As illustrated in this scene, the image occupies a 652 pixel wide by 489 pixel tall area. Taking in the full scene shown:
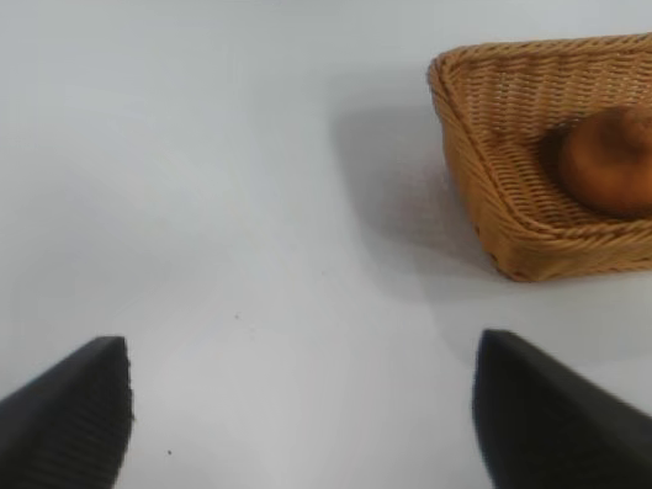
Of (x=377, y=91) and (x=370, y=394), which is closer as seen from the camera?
(x=370, y=394)

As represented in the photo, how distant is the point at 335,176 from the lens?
50.6cm

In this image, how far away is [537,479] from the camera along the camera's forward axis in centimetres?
9.9

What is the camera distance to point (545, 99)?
514mm

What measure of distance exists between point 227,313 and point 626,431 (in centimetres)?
35.0

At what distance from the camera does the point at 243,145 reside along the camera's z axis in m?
0.522

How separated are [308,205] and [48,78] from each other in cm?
27.0

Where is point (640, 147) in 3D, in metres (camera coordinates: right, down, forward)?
(0.213, -0.066, 0.442)

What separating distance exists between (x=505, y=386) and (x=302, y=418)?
0.280 metres

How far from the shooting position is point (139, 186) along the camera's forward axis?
0.484m

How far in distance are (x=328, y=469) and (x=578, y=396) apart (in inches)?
11.19

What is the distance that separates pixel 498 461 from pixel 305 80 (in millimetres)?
509

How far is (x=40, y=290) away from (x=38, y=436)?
367 mm

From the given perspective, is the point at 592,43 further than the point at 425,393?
Yes

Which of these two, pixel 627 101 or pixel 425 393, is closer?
pixel 425 393

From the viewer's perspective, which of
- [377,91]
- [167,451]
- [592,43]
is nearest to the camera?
[167,451]

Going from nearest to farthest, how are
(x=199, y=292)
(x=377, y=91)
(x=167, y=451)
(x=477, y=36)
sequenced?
(x=167, y=451)
(x=199, y=292)
(x=377, y=91)
(x=477, y=36)

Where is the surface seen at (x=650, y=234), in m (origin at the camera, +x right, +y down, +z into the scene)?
(0.192, -0.006, 0.385)

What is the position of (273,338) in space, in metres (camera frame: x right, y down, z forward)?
(-0.034, 0.060, 0.408)

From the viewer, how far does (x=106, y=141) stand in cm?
51.4

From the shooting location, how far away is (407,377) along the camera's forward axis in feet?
1.302

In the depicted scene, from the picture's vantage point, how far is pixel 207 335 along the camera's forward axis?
405mm

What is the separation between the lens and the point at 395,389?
390mm
